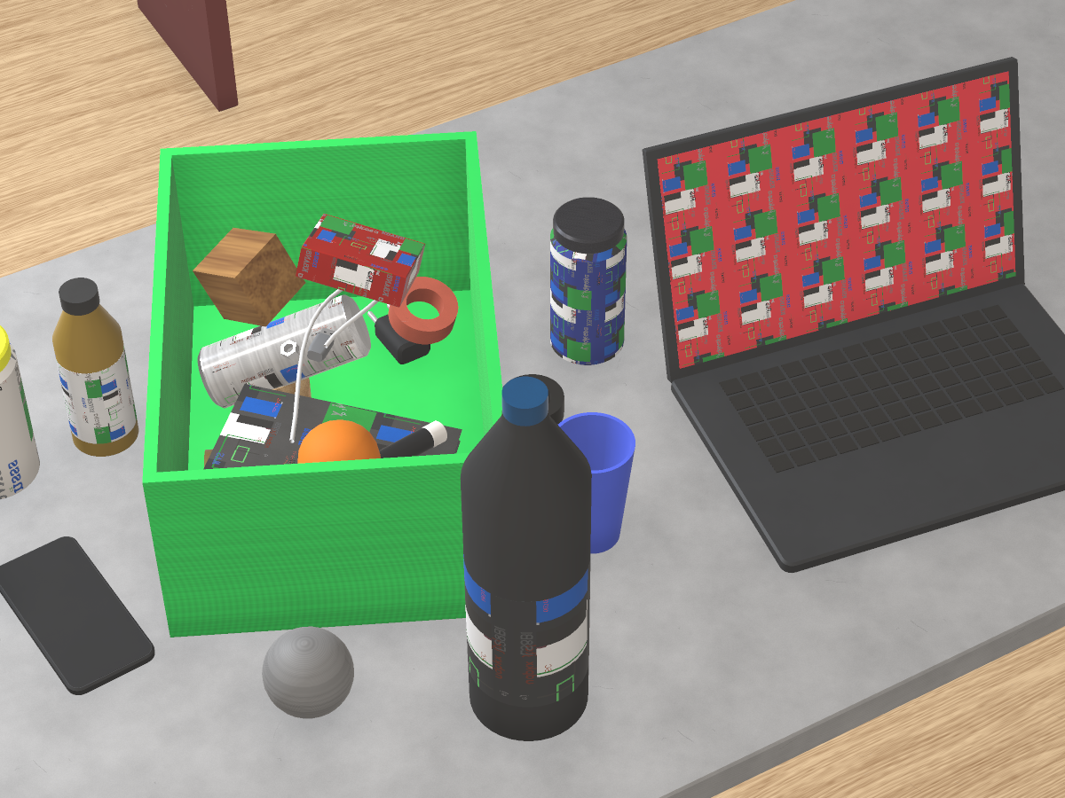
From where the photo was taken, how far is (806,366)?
1.952 m

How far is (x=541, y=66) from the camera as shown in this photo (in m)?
3.390

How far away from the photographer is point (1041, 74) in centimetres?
226.2

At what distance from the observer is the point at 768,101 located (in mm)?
2233

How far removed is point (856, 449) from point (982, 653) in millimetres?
210

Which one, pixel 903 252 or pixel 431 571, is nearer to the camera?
pixel 431 571

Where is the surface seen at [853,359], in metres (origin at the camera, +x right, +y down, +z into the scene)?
(0.269, -0.033, 1.957)

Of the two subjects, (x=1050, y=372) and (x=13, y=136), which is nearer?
(x=1050, y=372)

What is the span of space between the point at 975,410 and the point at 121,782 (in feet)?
2.464

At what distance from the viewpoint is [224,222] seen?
1.963 meters

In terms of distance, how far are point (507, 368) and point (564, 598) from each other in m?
0.414

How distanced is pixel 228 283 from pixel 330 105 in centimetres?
149.3

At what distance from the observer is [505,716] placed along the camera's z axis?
167.7 centimetres

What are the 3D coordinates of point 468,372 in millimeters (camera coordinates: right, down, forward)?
(-54, -22, 1964)

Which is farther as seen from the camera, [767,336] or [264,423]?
[767,336]

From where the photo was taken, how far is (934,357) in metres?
1.958

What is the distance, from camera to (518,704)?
5.452 feet
